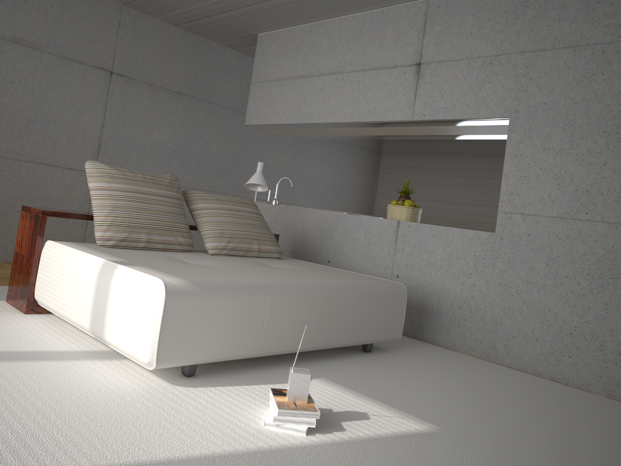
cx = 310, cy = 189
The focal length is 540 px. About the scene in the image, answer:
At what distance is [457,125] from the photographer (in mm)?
4962

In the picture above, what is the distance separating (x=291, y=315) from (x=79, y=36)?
460cm

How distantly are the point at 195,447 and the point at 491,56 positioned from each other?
12.7 feet

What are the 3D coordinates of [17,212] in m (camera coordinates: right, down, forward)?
(-3.16, 0.24, 5.78)

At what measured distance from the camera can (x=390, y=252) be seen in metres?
5.02

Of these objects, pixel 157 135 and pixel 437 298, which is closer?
pixel 437 298

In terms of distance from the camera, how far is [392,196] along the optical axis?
1007 cm

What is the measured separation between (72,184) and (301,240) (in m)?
2.74

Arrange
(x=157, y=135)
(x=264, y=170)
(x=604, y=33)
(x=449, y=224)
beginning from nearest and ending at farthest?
(x=604, y=33) → (x=157, y=135) → (x=264, y=170) → (x=449, y=224)

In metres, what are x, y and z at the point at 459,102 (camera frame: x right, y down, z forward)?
(1.32, -0.77, 4.73)

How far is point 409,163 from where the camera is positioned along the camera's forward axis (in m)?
9.91

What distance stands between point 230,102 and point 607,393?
5789 millimetres

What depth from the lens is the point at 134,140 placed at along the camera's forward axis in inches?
263

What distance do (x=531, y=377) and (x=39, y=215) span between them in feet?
12.1

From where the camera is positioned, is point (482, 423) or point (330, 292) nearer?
point (482, 423)

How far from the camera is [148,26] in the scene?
6.73 metres

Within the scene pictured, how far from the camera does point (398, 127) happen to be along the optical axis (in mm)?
5493

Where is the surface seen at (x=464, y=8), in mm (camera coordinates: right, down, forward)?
(1384, -1637, 4826)

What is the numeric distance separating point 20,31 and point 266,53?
2.71m

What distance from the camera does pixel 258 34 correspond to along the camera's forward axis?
22.5 feet

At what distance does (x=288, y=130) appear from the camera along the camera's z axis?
6.67 meters

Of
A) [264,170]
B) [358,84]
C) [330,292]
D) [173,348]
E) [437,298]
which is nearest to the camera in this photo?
[173,348]
